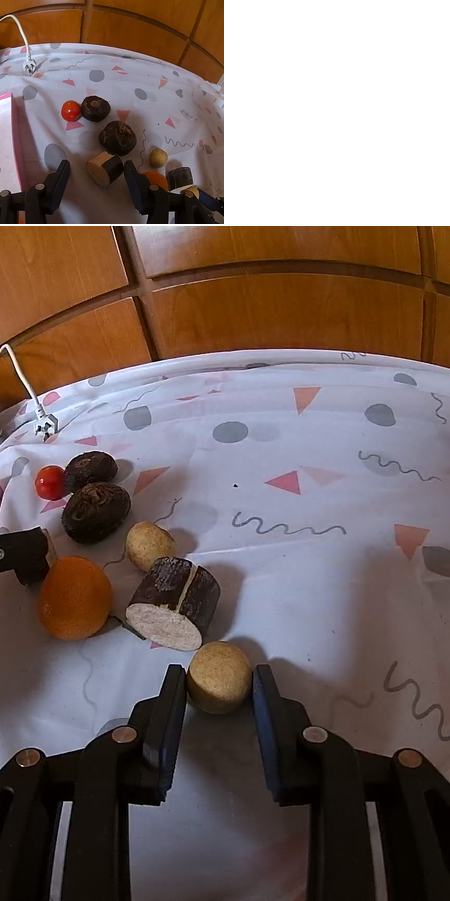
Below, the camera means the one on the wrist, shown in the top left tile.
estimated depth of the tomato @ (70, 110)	0.161 m
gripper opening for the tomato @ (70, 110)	0.027 m
